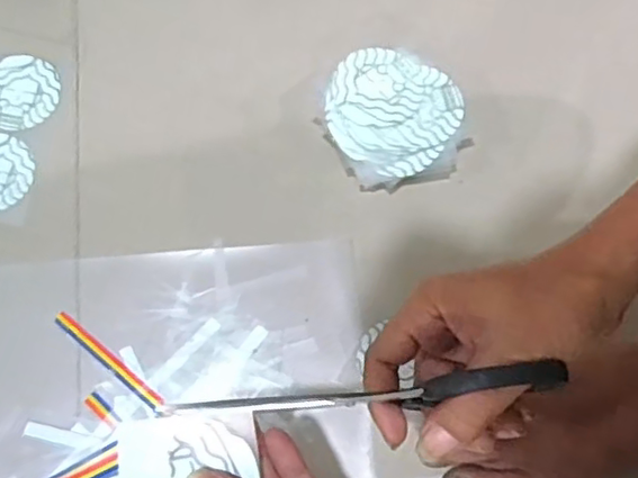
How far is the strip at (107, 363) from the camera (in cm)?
51.5
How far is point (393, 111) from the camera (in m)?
0.524
